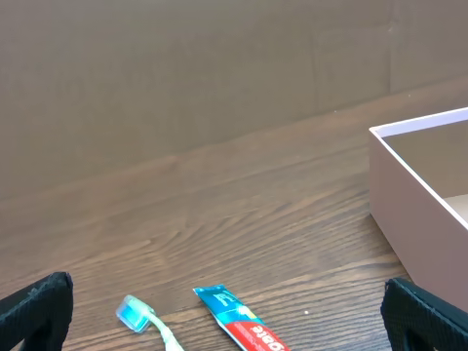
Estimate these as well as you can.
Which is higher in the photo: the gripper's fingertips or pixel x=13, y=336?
the gripper's fingertips
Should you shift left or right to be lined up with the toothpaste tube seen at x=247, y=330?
right
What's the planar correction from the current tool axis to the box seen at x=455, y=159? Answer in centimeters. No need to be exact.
right 22 cm; down 5 cm
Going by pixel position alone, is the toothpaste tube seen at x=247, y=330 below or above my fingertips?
below
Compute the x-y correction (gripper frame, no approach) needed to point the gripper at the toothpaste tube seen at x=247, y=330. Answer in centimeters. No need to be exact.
right 1 cm; down 14 cm
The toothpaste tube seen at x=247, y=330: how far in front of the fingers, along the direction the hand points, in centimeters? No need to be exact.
10 cm
